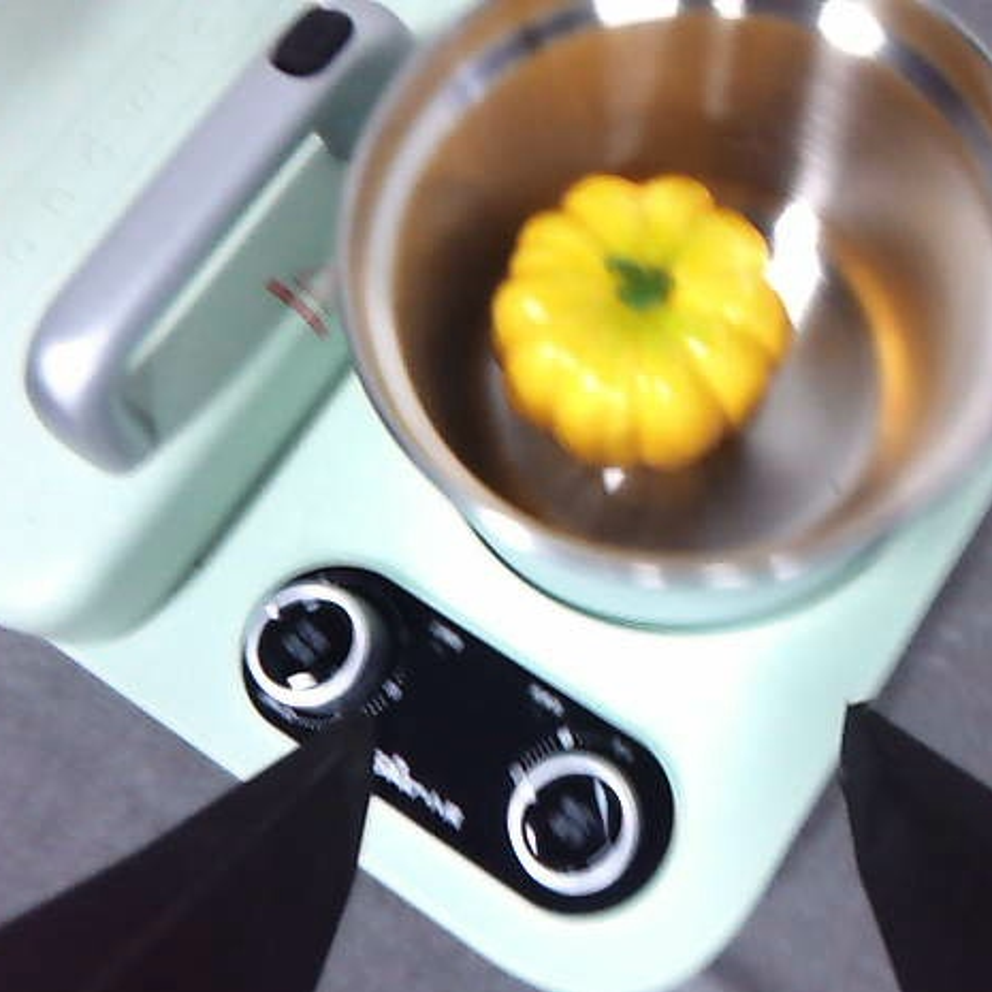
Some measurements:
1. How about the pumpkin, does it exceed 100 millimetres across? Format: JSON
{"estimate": false}
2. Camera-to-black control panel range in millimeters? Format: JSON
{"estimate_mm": 265}
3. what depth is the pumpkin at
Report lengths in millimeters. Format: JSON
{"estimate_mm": 241}
